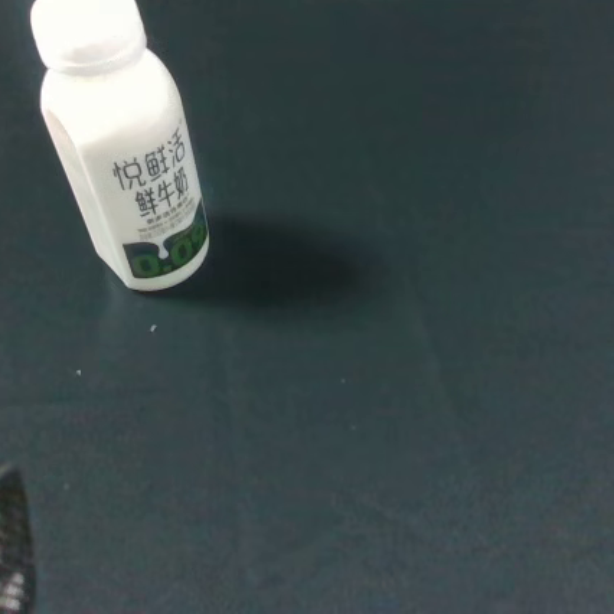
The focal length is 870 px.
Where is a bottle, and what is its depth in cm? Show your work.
Location: (114, 116)
Edge pixels: (60, 157), (182, 108)
Span in the image = √((182 − 60)² + (157 − 108)²) = 131 px
Real span ≈ 5.8 cm
Distance = focal length × real span / span in the image = 870 × 5.8 / 131 = 38.5 cm
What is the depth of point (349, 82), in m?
0.56
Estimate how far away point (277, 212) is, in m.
0.49
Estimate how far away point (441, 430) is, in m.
0.40
